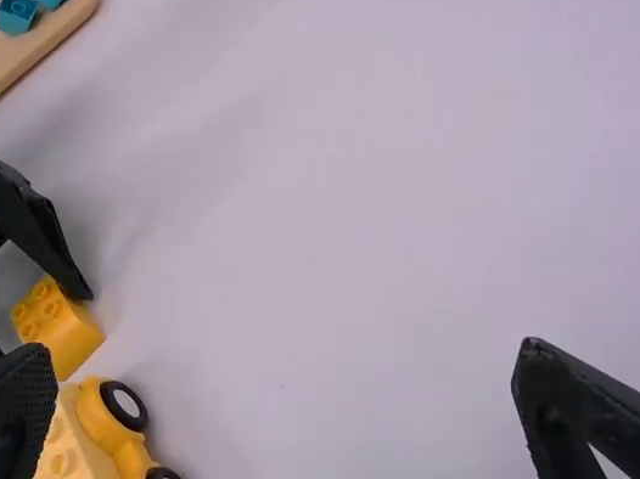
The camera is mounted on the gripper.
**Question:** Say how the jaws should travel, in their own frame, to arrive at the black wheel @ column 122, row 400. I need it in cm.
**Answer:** 7.4cm to the left, 11.1cm down, 8.6cm forward.

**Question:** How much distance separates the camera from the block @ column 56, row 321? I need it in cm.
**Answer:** 25.5cm.

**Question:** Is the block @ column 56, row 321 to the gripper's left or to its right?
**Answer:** Left.

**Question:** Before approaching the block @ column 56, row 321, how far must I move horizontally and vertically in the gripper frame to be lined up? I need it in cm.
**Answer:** 12.1cm to the left, 10.1cm down.

